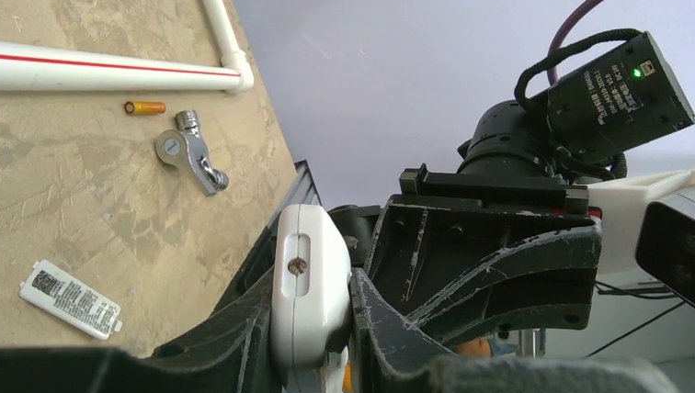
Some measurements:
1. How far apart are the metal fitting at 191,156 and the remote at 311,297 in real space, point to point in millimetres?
277 mm.
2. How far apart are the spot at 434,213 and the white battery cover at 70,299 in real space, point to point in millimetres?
208 mm.
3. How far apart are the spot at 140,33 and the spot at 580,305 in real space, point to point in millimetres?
401 mm.
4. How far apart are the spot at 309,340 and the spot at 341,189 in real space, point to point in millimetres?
691 mm.
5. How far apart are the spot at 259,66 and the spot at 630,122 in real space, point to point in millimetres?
613 mm.
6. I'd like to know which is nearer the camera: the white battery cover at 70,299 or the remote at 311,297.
The remote.
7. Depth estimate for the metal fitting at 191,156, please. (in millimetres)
337 mm.
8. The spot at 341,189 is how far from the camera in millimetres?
782 mm.
